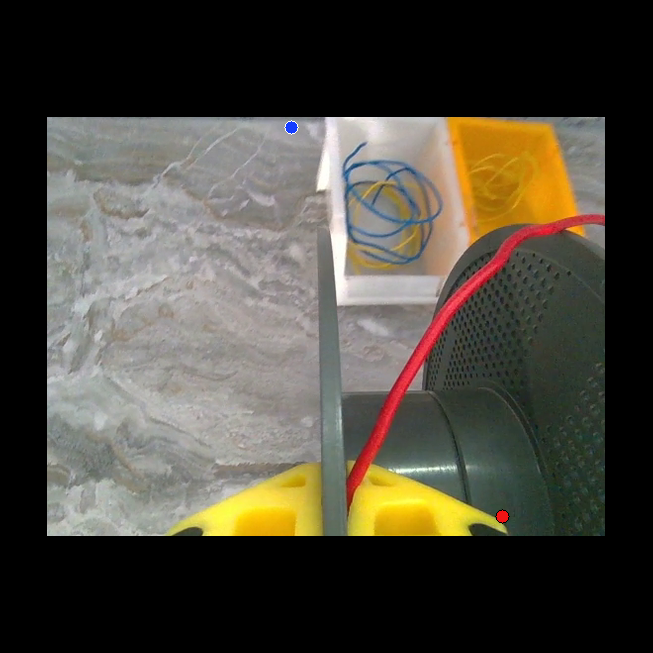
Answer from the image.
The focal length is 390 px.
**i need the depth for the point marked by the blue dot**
That's 45.3 centimetres.

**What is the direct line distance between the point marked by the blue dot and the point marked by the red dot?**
That's roughly 45.7 centimetres.

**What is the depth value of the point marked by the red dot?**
Estimated at 10.5 centimetres.

